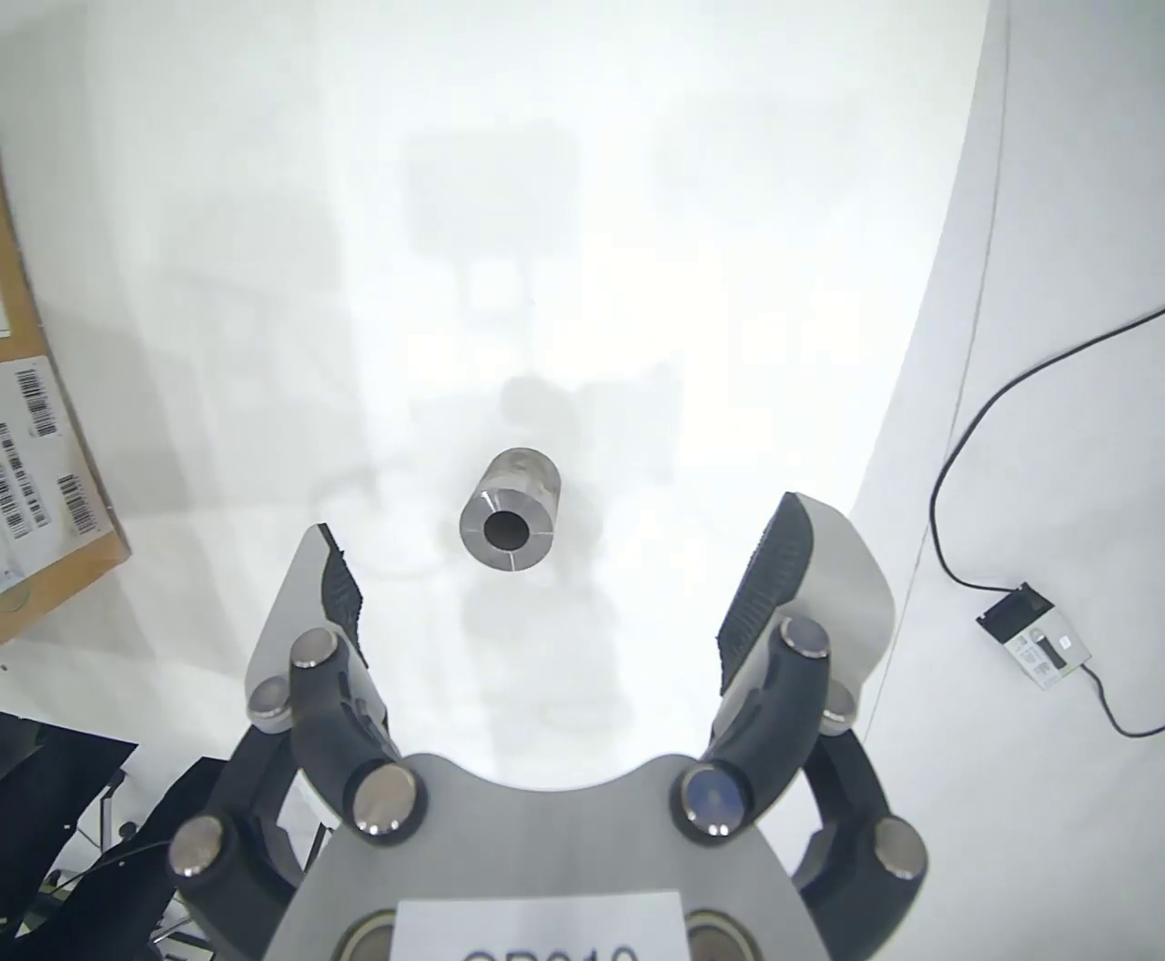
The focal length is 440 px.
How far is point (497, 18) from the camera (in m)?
0.142
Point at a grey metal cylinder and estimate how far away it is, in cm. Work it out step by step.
Position in the image: (511, 511)
Edges: (468, 502), (556, 515)
Size in pixels = √((556 - 468)² + (515 - 502)²) = 89 px
Real size ≈ 3.4 cm
Depth = focal length × real size / size in pixels = 440 × 3.4 / 89 = 16.8 cm
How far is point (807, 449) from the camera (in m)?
0.198
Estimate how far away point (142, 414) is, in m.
0.212
